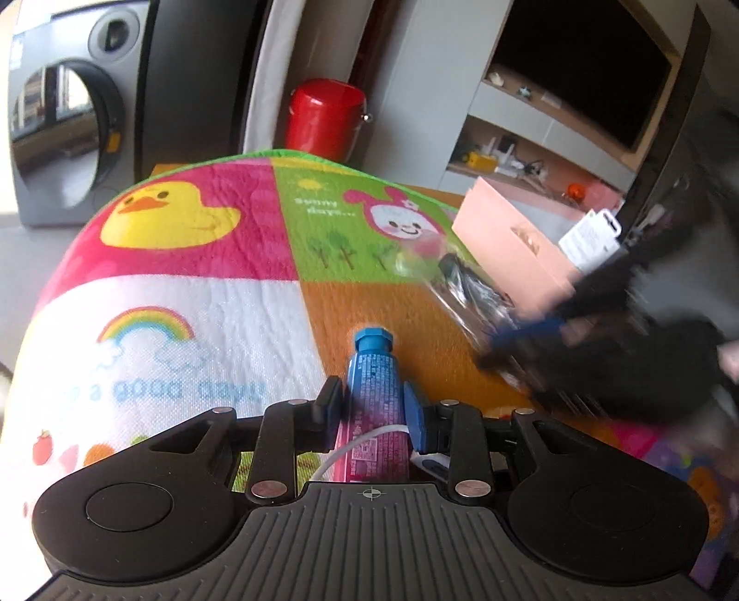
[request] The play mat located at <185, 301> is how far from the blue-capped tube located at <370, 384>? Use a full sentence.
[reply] Between the blue-capped tube located at <370, 384> and the play mat located at <185, 301>, the distance is 4.7 inches.
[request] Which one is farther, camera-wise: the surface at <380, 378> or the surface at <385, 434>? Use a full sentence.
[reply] Of the pair the surface at <380, 378> and the surface at <385, 434>, the one farther out is the surface at <380, 378>.
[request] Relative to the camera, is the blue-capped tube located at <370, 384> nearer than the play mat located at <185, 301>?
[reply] Yes.
